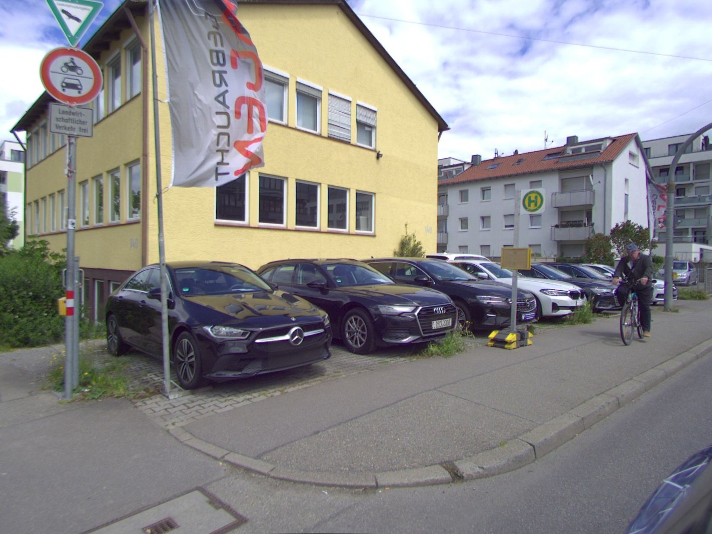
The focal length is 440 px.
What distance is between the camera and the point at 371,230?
716 inches

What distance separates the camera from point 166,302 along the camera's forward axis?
15.3ft

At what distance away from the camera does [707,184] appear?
6156 centimetres

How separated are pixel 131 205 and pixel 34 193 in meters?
12.1

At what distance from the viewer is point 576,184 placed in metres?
38.3

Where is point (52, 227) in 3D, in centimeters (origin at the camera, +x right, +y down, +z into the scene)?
(-1355, -171, 1879)

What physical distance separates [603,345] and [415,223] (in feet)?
42.6

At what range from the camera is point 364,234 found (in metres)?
17.7

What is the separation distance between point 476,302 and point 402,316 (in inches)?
96.9

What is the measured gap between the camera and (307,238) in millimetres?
15457

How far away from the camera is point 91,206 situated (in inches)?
573

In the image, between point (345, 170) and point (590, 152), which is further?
point (590, 152)

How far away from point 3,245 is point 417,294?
47.3 m

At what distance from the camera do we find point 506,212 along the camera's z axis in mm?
41758

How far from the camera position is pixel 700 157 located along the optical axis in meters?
60.2

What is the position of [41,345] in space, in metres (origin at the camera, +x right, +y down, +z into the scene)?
(-5.93, 1.43, 7.92)

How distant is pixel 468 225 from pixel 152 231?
37722 millimetres

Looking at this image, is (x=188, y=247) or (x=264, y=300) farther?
(x=188, y=247)

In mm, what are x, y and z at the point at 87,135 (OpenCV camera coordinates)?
(-2873, -1356, 4522)

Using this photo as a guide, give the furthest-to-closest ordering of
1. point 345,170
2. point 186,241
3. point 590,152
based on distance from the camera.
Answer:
point 590,152 → point 345,170 → point 186,241

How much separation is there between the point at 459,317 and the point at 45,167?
20457mm

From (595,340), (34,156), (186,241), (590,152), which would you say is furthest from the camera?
(590,152)

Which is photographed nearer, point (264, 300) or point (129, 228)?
point (264, 300)
